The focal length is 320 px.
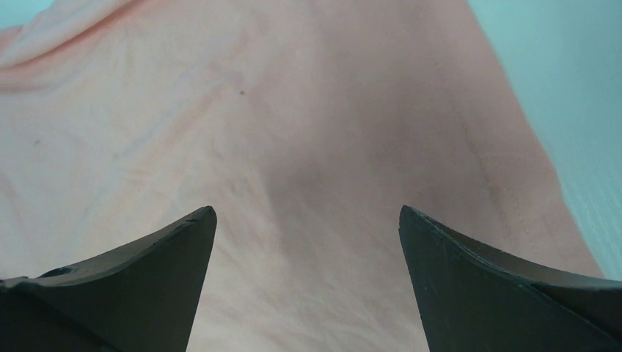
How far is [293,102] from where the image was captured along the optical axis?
0.182 meters

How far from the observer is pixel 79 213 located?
24.6 cm

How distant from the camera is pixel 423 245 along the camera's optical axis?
118mm

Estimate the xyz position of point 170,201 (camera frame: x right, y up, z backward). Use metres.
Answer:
(-0.094, -0.016, -0.214)

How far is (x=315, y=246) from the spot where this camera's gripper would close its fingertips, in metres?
0.035

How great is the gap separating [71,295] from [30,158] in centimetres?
28.7

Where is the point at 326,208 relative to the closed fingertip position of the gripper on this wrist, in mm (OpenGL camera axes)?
(10, 0, -25)

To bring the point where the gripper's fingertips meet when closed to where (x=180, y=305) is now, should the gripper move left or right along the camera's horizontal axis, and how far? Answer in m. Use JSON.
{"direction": "left", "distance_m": 0.044}

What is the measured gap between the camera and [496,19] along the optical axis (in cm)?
14.6

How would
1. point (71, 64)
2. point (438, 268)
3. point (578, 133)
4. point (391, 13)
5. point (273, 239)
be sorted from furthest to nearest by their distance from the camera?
point (71, 64), point (273, 239), point (391, 13), point (578, 133), point (438, 268)

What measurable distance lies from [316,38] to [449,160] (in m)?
0.098

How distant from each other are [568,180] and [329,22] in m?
0.139

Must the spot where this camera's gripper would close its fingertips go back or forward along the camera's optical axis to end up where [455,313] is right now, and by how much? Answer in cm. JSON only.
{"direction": "back", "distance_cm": 5.7}

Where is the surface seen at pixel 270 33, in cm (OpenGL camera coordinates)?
(-2.3, 8.6, -18.7)

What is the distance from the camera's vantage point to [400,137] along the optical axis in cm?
16.1

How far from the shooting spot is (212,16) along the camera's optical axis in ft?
0.665

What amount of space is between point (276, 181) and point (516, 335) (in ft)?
0.452

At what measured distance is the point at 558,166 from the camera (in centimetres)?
13.7

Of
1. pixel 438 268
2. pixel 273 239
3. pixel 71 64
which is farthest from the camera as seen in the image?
pixel 71 64

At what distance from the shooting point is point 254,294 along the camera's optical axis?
0.190m

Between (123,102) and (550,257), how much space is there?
0.899 ft

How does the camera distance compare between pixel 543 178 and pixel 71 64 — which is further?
pixel 71 64

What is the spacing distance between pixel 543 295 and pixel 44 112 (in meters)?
0.344

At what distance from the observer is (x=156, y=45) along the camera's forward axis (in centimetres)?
21.9

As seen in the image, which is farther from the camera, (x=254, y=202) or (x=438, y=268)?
(x=254, y=202)

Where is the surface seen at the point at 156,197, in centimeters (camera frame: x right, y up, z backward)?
(-10.6, -1.4, -21.8)

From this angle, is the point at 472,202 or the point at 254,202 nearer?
the point at 472,202
